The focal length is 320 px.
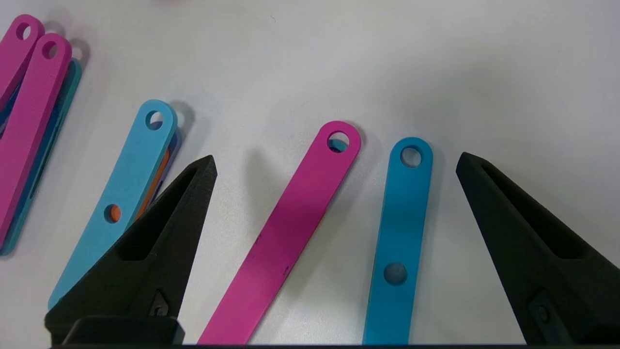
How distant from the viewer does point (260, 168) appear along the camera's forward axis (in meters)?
0.153

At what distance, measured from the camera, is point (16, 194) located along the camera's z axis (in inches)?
6.42

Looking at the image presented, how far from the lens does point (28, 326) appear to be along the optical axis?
0.167m

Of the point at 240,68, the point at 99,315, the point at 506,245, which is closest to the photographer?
the point at 99,315

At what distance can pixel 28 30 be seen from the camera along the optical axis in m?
0.173

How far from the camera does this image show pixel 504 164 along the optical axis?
0.442 ft

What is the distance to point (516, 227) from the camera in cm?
8.7

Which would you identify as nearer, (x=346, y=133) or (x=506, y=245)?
(x=506, y=245)

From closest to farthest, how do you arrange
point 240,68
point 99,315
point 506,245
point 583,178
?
point 99,315, point 506,245, point 583,178, point 240,68

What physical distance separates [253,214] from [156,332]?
9.1cm

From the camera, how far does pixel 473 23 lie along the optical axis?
5.55 inches

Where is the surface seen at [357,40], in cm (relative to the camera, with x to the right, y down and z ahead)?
(2.1, -6.5, 14.9)

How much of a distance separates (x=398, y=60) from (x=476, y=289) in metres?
0.107

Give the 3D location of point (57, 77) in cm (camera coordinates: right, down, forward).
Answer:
(-13.2, -5.2, 16.1)

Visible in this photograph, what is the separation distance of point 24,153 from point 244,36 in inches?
5.08

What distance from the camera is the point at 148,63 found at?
16.8cm

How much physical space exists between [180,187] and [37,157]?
0.123 m

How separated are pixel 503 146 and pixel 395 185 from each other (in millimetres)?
50

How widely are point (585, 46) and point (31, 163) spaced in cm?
27.0

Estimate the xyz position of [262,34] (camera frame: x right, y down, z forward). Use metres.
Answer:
(-0.025, -0.072, 0.158)

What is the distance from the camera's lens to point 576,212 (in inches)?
5.07

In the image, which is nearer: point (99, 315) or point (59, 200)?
point (99, 315)
